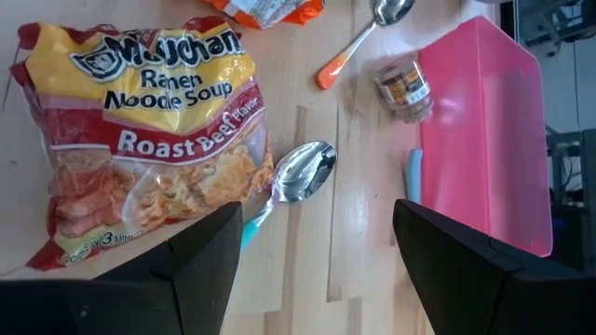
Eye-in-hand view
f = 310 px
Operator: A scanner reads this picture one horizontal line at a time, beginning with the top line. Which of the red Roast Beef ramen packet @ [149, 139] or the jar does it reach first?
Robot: the jar
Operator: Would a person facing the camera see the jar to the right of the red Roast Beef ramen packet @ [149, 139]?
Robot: no
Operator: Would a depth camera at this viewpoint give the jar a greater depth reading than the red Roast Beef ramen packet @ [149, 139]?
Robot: yes
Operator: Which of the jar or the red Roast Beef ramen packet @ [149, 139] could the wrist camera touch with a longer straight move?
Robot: the jar
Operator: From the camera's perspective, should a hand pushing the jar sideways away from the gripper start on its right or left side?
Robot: left
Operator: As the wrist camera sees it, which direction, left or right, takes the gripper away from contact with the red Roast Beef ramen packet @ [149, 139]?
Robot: right
